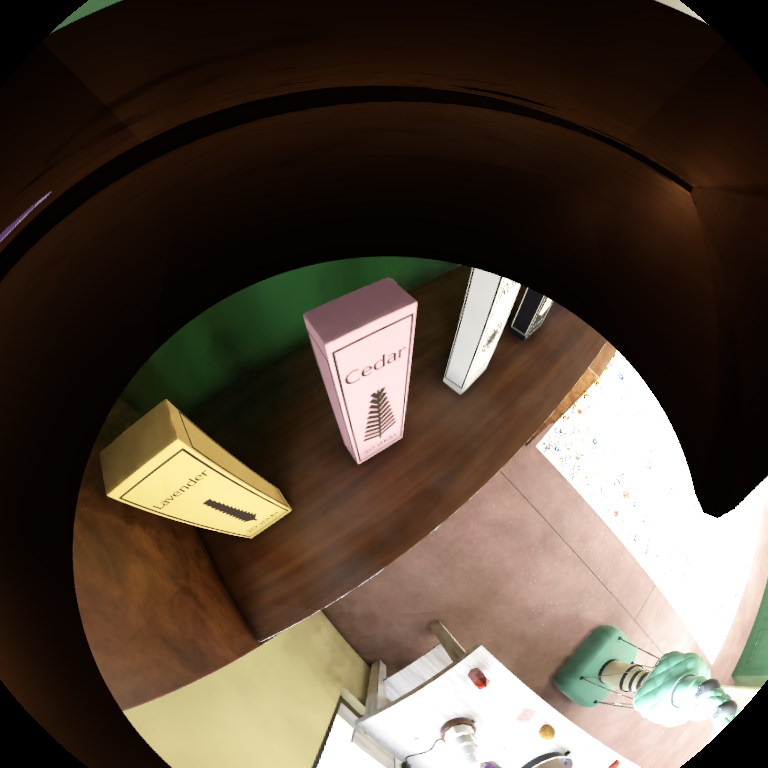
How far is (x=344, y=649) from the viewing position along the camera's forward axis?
1.065m

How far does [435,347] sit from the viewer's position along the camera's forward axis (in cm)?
40.3

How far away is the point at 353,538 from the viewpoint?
0.881 feet

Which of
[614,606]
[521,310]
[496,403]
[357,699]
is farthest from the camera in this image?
[614,606]

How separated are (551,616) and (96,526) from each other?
2095mm

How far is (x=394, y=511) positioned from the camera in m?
0.284

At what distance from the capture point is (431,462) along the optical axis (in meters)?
0.313

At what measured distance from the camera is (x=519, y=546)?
4.787 ft

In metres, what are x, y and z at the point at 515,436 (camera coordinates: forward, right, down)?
(0.327, 0.160, 0.064)

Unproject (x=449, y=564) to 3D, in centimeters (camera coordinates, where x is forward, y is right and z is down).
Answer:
(143.3, 37.7, 103.9)

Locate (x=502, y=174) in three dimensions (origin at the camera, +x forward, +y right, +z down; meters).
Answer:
(0.032, 0.017, -0.030)

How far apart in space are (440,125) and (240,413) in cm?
36.8

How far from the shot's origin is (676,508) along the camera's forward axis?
1400 mm

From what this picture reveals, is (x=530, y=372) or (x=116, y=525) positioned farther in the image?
(x=530, y=372)

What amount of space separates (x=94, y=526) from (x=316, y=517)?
216 mm

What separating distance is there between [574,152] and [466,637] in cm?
192.6

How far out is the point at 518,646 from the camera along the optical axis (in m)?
1.096

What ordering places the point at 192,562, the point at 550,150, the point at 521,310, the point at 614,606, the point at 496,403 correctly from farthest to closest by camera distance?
1. the point at 614,606
2. the point at 521,310
3. the point at 496,403
4. the point at 192,562
5. the point at 550,150

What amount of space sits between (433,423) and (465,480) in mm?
77

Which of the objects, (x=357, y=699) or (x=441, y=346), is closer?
(x=441, y=346)

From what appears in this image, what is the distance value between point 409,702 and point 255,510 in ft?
3.398

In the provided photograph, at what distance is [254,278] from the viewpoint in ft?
0.057

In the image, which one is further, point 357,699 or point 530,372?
point 357,699
